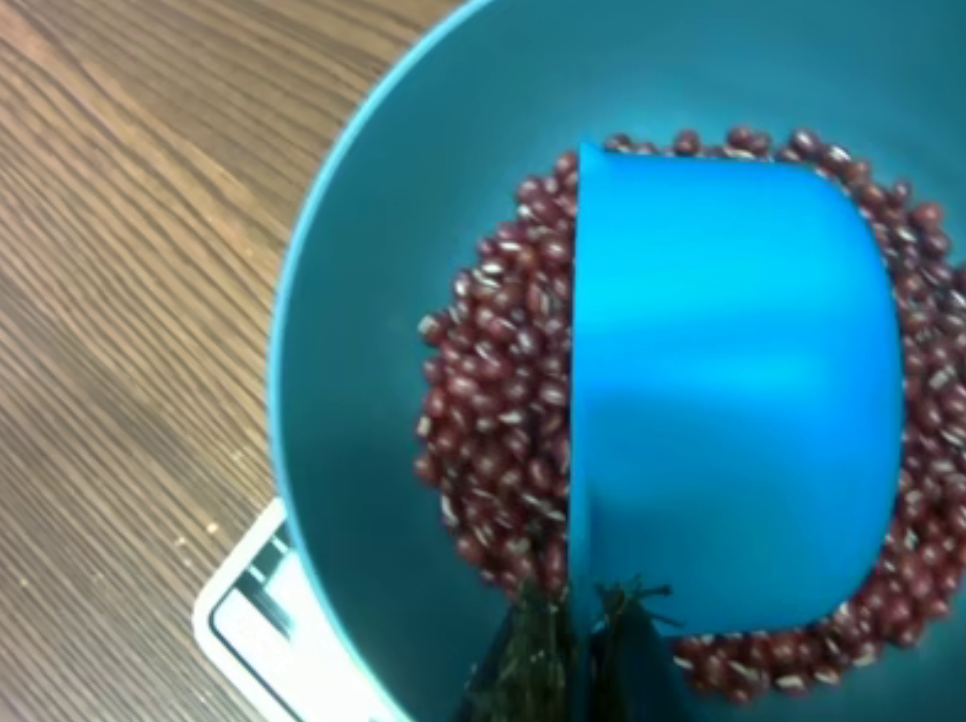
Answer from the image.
Q1. How long do you think the small blue scoop is? Answer in cm.
A1. About 7.3 centimeters

Q2. Find the distance between the small blue scoop and the camera. Answer in cm.
A2. About 10.5 centimeters

Q3. distance from camera to the bowl @ x=770, y=18? Answer in cm.
A3. About 16.9 centimeters

